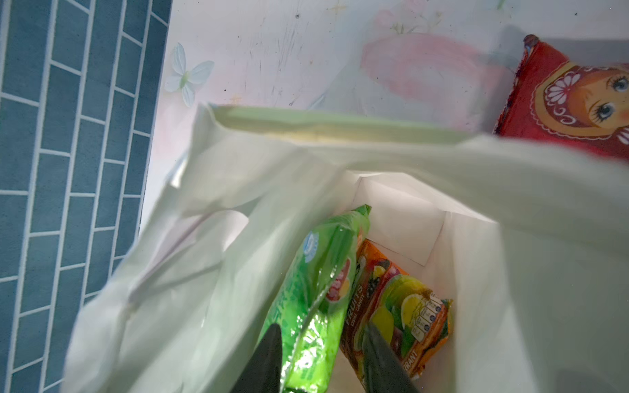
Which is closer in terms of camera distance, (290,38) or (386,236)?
(386,236)

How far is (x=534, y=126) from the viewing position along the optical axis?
20.3 centimetres

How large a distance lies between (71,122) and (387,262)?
537 millimetres

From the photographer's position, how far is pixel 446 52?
0.927 feet

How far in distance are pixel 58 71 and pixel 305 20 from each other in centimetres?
39.0

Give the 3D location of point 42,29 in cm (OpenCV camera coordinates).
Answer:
(-39.2, -22.3, 34.0)

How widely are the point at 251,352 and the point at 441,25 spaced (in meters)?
0.381

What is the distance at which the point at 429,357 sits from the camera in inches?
7.26

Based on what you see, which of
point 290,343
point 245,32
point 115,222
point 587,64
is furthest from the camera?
point 115,222

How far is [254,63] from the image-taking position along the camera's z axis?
38.2 cm

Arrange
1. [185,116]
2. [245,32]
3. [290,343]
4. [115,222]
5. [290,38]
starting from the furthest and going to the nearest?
[115,222]
[185,116]
[245,32]
[290,38]
[290,343]

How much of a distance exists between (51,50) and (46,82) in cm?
4.5

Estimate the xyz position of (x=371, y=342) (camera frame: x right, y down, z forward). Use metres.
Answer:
(0.020, 0.047, 0.078)

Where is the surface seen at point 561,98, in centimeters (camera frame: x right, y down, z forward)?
(21.1, -7.8, 19.6)

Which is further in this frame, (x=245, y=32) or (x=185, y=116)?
(x=185, y=116)

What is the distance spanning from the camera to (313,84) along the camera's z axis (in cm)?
34.3

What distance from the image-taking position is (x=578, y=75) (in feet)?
0.633

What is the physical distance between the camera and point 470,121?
0.886ft

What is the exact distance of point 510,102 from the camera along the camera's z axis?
0.757 feet

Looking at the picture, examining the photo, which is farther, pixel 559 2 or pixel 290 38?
pixel 290 38

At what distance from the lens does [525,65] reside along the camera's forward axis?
23.0 centimetres

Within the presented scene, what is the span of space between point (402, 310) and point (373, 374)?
0.154 meters

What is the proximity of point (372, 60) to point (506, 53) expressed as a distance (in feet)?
0.490
